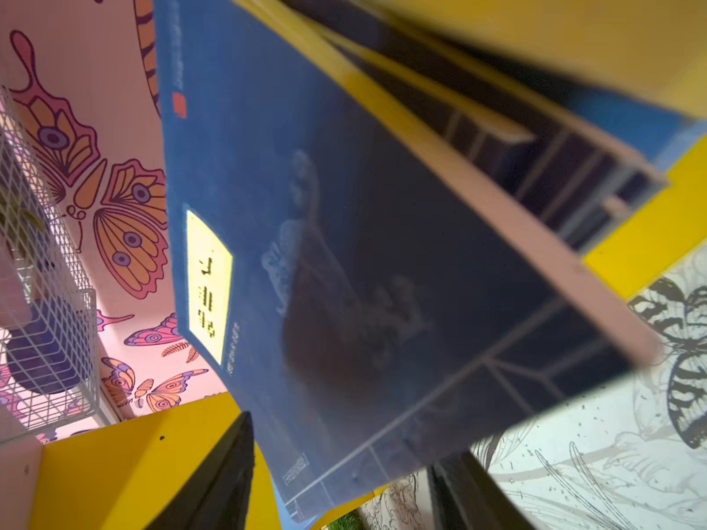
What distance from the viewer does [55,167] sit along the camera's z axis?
0.27m

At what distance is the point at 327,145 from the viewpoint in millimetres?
61

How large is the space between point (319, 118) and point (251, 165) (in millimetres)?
31

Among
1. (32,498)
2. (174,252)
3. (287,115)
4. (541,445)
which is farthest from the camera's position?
(32,498)

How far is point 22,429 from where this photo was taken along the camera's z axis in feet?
0.83

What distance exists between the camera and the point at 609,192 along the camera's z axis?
5.0 centimetres

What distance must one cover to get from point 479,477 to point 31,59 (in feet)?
1.23

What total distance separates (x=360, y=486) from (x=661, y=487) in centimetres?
19.4

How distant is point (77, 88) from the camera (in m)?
0.24

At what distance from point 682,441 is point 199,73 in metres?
0.27

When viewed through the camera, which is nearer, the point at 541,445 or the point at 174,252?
the point at 174,252

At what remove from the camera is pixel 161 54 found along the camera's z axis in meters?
0.09

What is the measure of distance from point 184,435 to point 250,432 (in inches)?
16.25

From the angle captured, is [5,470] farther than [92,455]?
No

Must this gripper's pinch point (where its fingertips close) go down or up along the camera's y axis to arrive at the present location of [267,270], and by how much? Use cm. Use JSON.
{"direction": "up", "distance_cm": 4.7}

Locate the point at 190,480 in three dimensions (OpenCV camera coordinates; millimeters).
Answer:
(-38, 46, 67)

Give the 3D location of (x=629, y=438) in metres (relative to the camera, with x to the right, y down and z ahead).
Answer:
(0.163, 0.096, 0.189)

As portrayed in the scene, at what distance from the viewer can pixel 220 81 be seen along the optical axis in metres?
0.08

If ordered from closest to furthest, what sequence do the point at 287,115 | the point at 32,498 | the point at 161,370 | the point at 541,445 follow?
1. the point at 287,115
2. the point at 541,445
3. the point at 32,498
4. the point at 161,370

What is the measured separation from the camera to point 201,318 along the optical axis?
159 mm

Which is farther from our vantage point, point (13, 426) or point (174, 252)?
point (13, 426)

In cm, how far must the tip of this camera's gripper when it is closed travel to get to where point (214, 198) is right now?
8.3

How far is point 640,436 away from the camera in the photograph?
18.5 cm

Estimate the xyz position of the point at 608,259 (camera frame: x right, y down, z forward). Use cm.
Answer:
(14.4, -0.3, 17.9)

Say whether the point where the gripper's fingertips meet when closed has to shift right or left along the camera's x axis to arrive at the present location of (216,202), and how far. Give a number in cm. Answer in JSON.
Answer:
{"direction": "left", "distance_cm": 4.2}

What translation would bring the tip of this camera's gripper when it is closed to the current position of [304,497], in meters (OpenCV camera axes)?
(-0.016, 0.051, 0.043)

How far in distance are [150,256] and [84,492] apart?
10.56 inches
